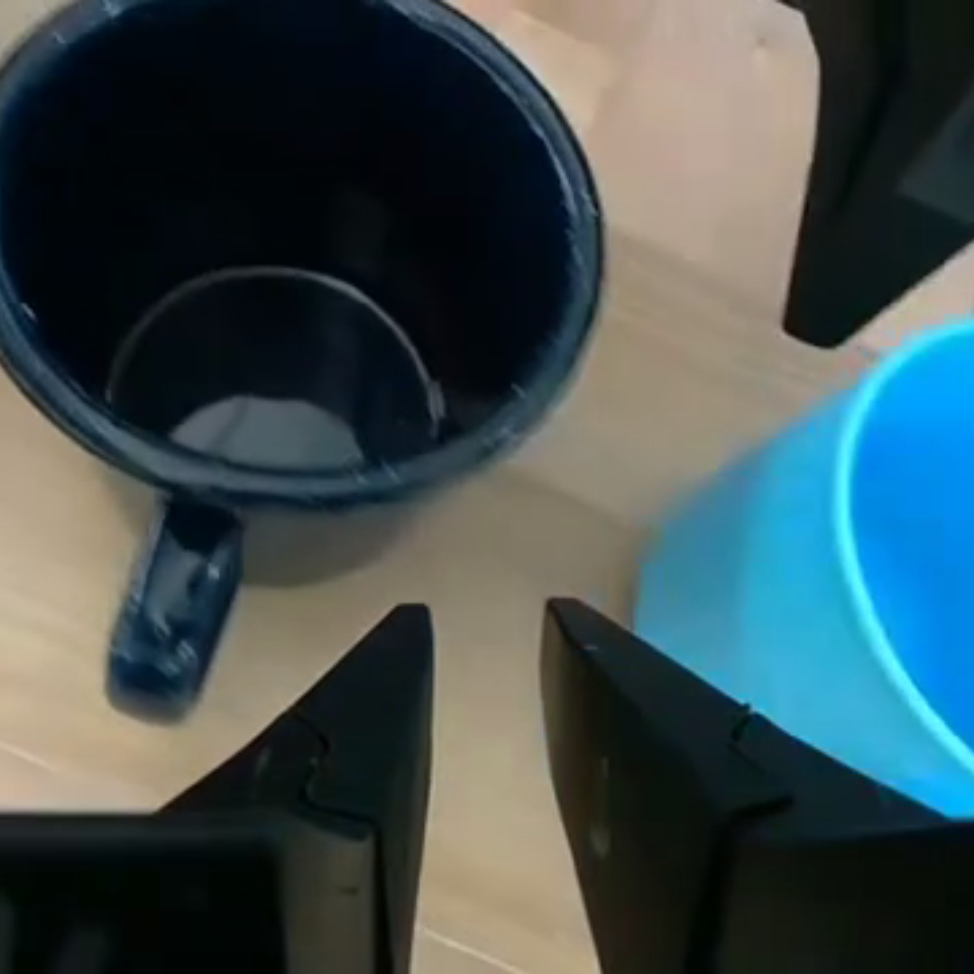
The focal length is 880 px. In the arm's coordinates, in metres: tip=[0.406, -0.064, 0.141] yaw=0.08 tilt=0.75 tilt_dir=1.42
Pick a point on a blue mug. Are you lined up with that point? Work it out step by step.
Blue mug: pixel (948, 566)
Where the gripper would land if lowered straight down: (340, 738)
Gap right in the image ≈ 0.149 m
Gap up in the image ≈ 0.041 m
Image right, in the arm's axes = (cos(yaw), sin(yaw)) = (cos(0.08), sin(0.08)) = (0.997, 0.080)
Image up, in the arm's axes = (-sin(yaw), cos(yaw)) = (-0.080, 0.997)
Move = gap right * image right + gap up * image up = 0.149 * (0.997, 0.080) + 0.041 * (-0.080, 0.997) = (0.145, 0.053) m
New position = tip + move = (0.406, -0.064) + (0.145, 0.053) = (0.551, -0.011) m
Length of the move = sqrt(0.145^2 + 0.053^2) = 0.154 m
Lined up (within 0.02 m)? 0.154 >= 0.02, so no
